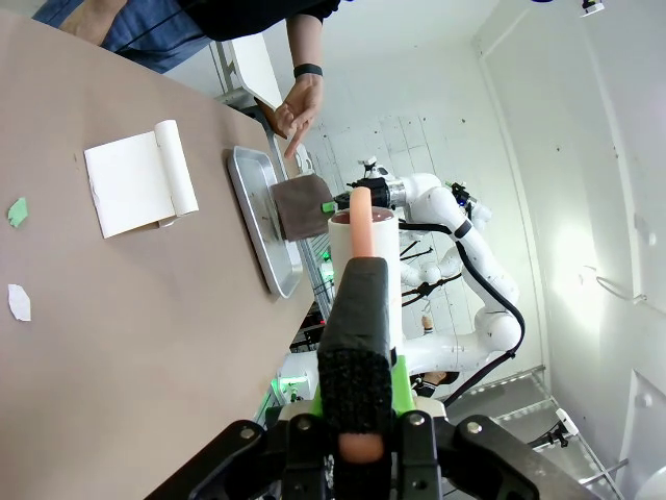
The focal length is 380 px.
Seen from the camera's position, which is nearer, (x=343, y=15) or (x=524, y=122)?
(x=343, y=15)

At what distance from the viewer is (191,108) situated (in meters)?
0.659

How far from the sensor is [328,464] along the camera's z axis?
0.292 feet

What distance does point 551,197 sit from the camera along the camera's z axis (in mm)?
2896

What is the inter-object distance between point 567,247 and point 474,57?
82.62 inches

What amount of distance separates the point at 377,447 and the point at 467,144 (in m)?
3.934

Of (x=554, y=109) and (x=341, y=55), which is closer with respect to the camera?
(x=554, y=109)

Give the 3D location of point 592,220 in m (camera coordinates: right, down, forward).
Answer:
(1.916, -0.260, 2.328)

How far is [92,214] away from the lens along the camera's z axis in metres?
0.346

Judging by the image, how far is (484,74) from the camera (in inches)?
132.25

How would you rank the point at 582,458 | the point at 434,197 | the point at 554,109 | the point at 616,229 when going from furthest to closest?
the point at 582,458 → the point at 554,109 → the point at 616,229 → the point at 434,197

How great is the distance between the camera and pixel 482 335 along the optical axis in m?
0.970

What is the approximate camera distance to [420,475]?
73 mm

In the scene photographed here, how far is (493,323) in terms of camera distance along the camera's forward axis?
94.6cm

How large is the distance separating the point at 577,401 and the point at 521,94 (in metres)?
3.049

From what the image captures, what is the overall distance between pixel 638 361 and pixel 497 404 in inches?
75.73

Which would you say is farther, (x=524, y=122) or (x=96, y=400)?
(x=524, y=122)

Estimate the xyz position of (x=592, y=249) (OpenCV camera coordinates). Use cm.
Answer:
(199.2, -4.7, 243.0)

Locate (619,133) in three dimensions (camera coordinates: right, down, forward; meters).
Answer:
(1.723, -0.730, 1.726)

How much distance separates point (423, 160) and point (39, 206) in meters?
3.727

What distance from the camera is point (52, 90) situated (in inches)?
11.76

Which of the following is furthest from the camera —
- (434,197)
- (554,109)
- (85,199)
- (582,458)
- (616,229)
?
(582,458)

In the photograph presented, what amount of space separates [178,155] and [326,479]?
1.262 feet
